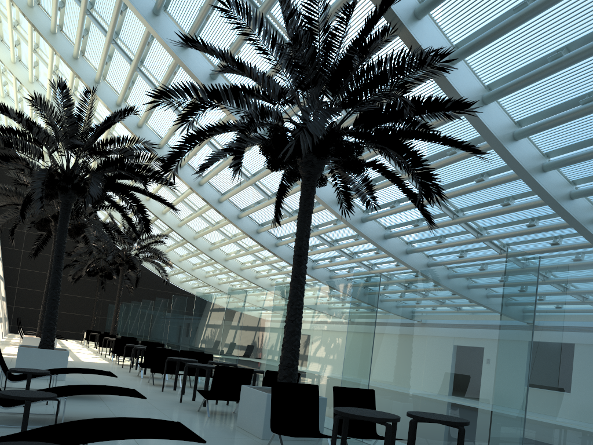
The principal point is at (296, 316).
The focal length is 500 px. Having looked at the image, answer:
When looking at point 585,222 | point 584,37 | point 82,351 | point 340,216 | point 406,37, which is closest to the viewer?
point 584,37

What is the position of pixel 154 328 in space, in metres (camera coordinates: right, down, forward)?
(-5.73, 0.47, 20.34)

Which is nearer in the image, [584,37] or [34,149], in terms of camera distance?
[584,37]

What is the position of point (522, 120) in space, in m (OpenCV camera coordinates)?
(4.24, -3.68, 9.47)

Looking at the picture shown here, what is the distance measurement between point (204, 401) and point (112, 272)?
23.7m

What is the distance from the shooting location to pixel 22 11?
16391 mm

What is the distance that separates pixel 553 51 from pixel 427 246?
7447 millimetres

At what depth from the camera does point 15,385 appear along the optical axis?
9472 mm

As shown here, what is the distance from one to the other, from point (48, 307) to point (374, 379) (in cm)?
785

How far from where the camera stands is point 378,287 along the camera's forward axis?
7999 millimetres

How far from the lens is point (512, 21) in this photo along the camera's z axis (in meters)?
7.54

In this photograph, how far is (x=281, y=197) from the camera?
9751 mm

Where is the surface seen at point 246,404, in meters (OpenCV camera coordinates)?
(-0.77, 1.35, 7.72)

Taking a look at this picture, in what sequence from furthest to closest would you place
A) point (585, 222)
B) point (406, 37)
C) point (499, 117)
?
point (585, 222), point (499, 117), point (406, 37)

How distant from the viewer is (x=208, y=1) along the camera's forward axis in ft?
35.6

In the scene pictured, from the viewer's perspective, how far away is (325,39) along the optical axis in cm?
712

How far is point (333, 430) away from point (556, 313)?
8.59 feet

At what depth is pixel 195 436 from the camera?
180 inches

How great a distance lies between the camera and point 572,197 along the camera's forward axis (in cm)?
1018

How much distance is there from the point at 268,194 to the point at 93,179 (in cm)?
752

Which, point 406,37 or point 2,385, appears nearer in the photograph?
point 406,37

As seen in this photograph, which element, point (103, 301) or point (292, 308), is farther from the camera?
point (103, 301)

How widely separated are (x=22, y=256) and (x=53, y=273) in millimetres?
24804
